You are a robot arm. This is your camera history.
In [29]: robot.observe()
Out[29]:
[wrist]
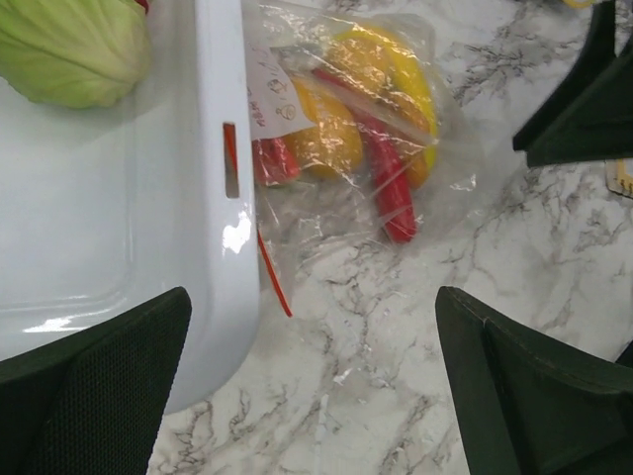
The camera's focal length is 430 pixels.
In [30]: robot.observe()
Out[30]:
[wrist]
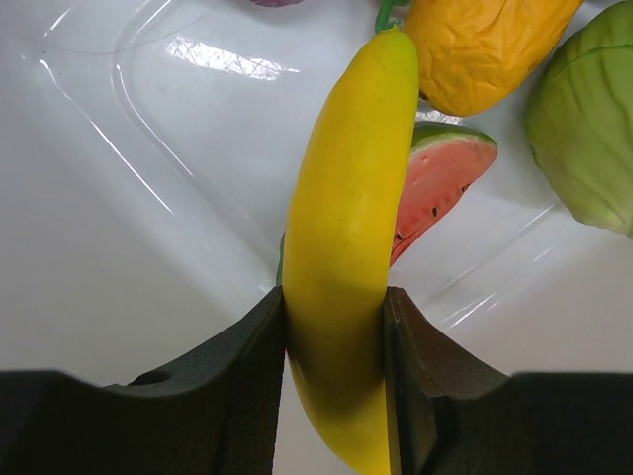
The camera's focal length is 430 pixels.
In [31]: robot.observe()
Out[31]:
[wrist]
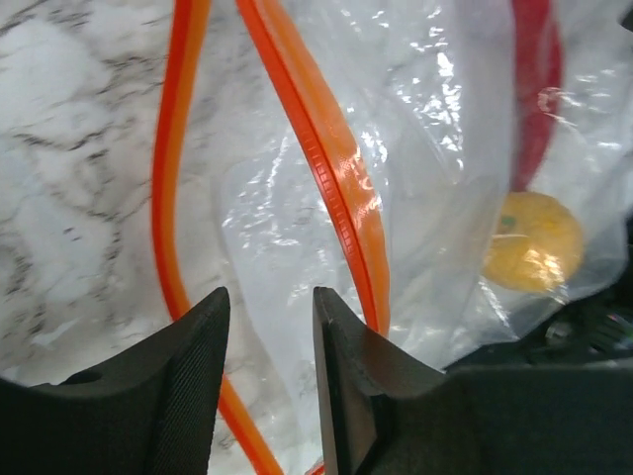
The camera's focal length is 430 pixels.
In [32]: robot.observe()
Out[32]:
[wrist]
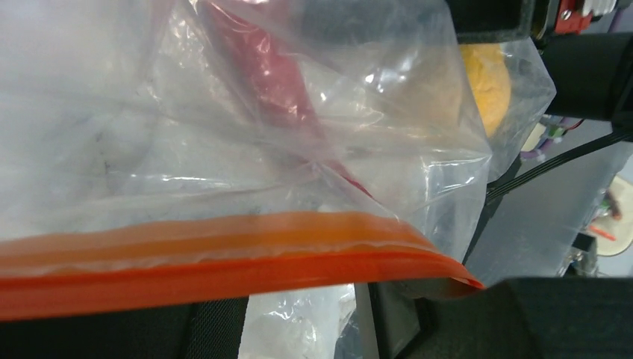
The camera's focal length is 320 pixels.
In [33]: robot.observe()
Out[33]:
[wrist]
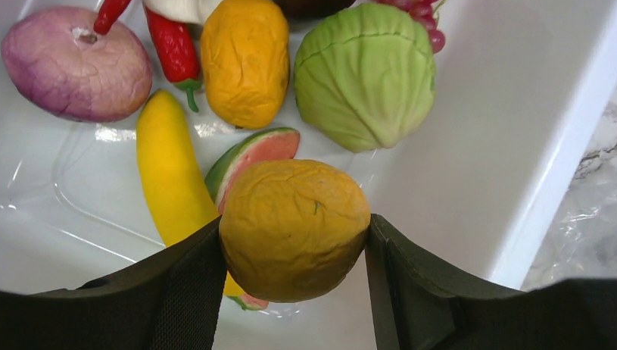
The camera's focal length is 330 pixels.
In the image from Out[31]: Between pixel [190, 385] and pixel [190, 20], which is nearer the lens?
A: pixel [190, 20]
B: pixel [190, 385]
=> B
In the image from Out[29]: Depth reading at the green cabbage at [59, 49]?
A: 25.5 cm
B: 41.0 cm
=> A
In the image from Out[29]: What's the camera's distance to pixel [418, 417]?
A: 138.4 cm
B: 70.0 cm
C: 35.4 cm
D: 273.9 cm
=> C
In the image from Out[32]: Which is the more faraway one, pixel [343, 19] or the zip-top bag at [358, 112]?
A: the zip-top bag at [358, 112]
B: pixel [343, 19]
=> A
